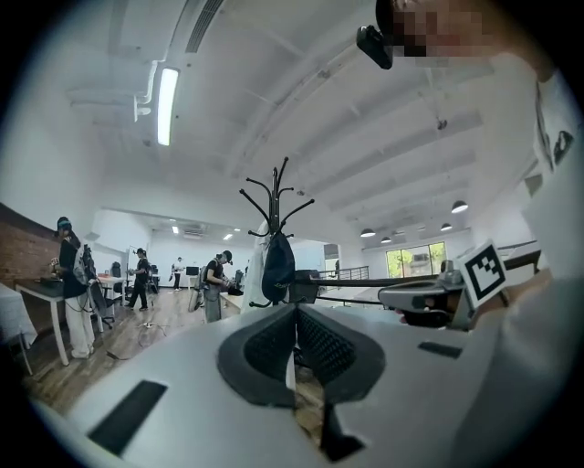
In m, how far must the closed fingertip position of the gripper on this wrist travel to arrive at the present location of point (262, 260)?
0.680

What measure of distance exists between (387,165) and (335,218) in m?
2.909

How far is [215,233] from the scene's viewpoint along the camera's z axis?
232.98 inches

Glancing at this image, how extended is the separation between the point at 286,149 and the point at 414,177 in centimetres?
399.8

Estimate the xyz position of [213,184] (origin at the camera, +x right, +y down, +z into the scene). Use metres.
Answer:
(-1.894, -1.172, 2.924)

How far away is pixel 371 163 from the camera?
3.117 m

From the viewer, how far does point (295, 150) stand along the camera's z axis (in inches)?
109.01

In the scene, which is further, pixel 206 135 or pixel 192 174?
pixel 192 174

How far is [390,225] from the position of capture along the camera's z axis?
5923mm

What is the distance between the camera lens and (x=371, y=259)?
20.652ft

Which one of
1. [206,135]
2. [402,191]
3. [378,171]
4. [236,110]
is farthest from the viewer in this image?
[402,191]

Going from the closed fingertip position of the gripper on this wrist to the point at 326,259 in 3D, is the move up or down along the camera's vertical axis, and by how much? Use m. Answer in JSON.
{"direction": "down", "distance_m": 1.070}

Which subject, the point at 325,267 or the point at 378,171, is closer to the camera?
the point at 378,171

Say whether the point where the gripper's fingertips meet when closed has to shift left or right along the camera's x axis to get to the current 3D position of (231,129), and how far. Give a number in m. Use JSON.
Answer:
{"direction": "left", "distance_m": 1.100}

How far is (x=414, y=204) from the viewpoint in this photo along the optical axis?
4532 millimetres

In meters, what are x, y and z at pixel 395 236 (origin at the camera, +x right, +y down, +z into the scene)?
(4.902, 0.148, 5.725)

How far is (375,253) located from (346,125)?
5988 millimetres

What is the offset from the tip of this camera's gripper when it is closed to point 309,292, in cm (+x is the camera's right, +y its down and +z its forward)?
(17.8, 62.1, 136.5)

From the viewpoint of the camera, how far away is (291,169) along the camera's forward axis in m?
3.387

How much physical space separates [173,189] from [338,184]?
427.6cm

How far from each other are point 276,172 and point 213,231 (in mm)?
6273

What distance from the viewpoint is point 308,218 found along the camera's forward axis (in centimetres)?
463.5

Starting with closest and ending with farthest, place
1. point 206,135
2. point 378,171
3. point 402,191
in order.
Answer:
point 206,135
point 378,171
point 402,191

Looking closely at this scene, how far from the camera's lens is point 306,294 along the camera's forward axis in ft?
4.898

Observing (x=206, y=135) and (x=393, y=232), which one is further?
(x=393, y=232)

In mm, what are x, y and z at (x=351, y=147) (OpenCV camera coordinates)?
(1335, -1958, 2715)

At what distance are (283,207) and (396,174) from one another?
361.2 centimetres
